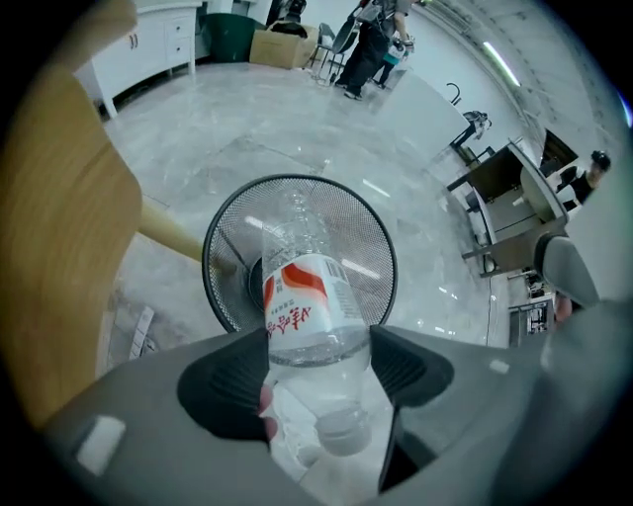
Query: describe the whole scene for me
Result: A gripper holds a clear plastic bottle with a red and white label over a round black mesh basket on a shiny grey tiled floor. A white cabinet, a dark green container, a cardboard box and some chairs are at the back, with a wooden-looking surface close by on the left. A few people are around the room, and there are tables on the right.
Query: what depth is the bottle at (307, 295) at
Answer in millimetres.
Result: 75mm.
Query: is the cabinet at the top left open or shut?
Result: shut
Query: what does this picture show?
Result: A wrist-camera view of a gripper holding a clear plastic bottle above a black mesh basket in a bright room with furniture and people in the background.
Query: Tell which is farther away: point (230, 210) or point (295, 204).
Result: Point (230, 210).
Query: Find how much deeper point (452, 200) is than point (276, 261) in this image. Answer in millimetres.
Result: 938mm.
